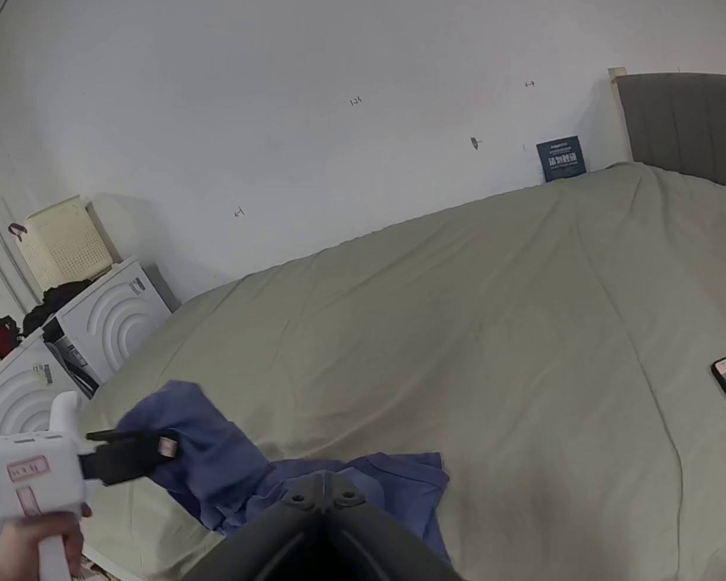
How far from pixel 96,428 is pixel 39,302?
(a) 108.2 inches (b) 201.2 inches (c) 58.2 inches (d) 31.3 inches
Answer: (c) 58.2 inches
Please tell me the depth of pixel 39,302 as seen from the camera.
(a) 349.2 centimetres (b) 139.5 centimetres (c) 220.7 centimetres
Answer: (b) 139.5 centimetres
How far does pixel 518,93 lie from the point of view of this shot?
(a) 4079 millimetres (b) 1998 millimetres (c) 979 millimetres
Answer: (c) 979 millimetres
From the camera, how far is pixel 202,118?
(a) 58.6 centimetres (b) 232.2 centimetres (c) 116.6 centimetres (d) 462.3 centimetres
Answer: (c) 116.6 centimetres
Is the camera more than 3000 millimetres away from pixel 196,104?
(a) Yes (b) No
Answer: (b) No
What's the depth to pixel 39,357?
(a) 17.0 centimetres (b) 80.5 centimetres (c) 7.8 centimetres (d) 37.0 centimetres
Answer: (b) 80.5 centimetres
